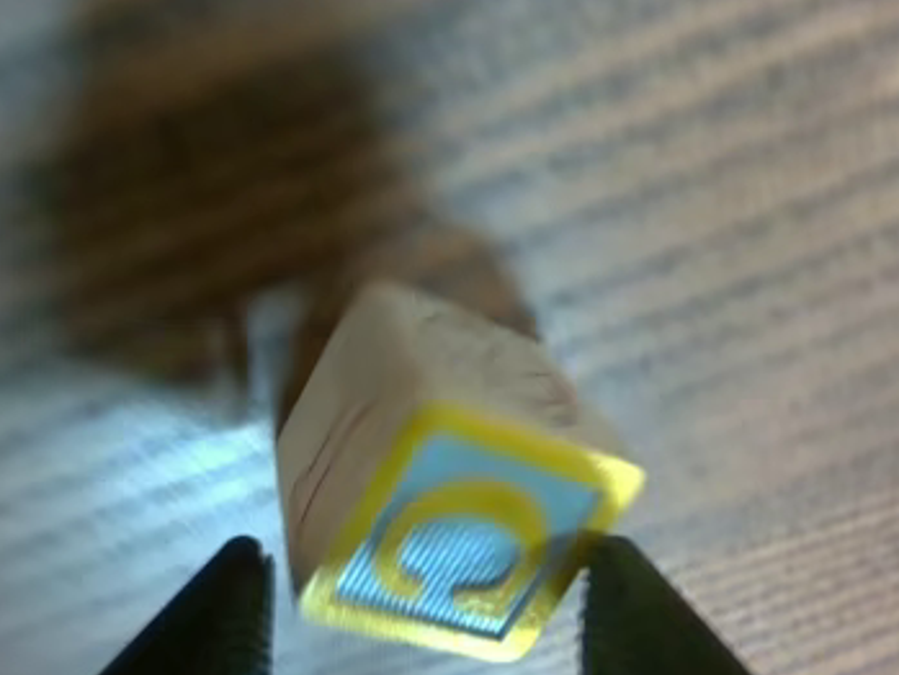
gap fingertips the block @ (459,475) = 1.8 centimetres.
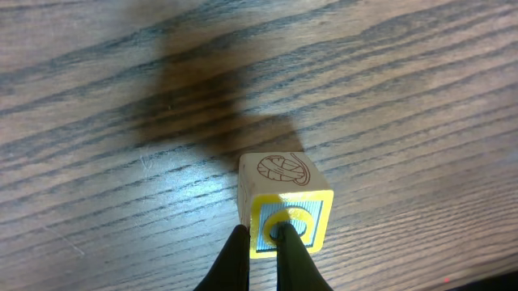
gap fingertips the block @ (285,192) = 2.2 centimetres.
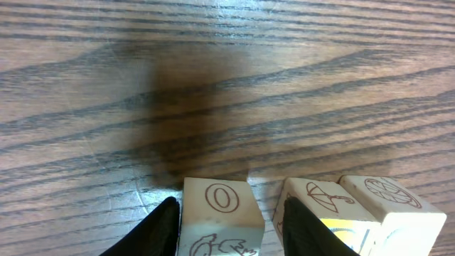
gap fingertips the block @ (223,225) = 1.6 centimetres.
